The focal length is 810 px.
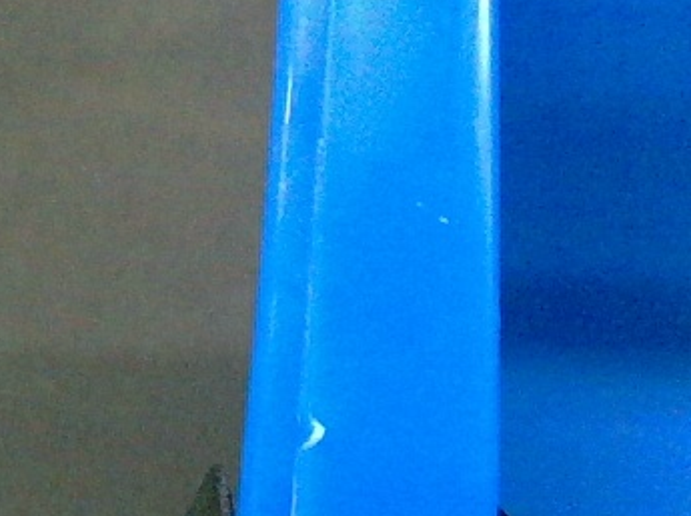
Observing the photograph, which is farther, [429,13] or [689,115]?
[689,115]

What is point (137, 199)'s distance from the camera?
1.596 feet

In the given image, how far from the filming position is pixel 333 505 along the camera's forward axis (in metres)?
0.065

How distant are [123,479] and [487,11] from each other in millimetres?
331

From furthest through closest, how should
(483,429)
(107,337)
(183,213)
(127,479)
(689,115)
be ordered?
(183,213) > (107,337) > (127,479) > (689,115) > (483,429)

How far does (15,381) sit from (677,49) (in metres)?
0.324

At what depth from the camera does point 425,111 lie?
2.83 inches

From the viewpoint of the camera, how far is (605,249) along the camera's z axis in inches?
9.87

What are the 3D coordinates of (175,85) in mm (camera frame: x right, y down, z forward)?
(-121, -122, 569)

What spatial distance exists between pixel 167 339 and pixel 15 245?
12.0 cm

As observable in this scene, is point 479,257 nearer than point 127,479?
Yes

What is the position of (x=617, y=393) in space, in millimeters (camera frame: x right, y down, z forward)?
(76, 39, 237)

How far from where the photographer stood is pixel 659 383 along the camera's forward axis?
0.237 meters

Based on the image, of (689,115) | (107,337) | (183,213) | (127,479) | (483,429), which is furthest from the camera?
(183,213)

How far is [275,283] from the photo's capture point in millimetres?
71

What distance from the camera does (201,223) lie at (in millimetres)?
473

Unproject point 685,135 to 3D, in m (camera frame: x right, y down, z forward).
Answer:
(0.104, -0.038, 0.264)

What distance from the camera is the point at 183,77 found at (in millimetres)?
575

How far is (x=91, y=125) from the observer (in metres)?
0.536

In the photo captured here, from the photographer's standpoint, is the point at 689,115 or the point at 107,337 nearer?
the point at 689,115

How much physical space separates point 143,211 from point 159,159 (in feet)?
0.159

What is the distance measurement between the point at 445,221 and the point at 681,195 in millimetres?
208

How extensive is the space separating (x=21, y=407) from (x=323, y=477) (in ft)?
1.179
